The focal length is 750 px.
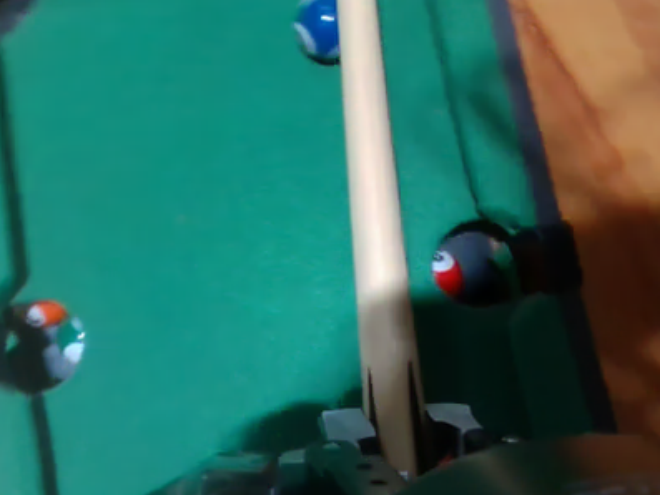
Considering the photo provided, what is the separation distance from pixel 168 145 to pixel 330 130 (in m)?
0.066

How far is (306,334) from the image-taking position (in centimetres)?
29.4

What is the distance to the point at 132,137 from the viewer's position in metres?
0.302

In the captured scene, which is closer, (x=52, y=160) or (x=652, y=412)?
(x=52, y=160)

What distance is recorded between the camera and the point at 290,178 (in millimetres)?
305

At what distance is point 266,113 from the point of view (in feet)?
1.013

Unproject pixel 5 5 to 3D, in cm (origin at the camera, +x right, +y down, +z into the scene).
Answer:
(-13.5, -10.1, 30.7)

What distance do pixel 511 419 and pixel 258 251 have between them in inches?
4.55

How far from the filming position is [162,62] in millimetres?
309

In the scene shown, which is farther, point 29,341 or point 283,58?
point 283,58

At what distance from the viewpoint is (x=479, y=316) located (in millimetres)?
297

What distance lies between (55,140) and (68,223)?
3.5 cm

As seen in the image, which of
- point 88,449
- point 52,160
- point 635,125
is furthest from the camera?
point 635,125

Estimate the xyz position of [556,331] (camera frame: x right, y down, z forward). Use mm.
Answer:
(83, 31, 287)

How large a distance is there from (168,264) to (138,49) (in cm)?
9.2

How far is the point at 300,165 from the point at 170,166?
5.3 cm

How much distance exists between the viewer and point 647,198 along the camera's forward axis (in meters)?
0.372

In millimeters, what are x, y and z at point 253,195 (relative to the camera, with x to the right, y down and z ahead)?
(-31, -21, 302)

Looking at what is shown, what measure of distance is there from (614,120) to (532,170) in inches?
4.18

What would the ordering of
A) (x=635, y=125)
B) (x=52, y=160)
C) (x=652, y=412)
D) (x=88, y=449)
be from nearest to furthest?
(x=88, y=449)
(x=52, y=160)
(x=652, y=412)
(x=635, y=125)

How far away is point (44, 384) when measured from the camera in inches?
10.93

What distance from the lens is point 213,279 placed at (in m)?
0.295

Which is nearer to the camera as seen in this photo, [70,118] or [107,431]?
[107,431]
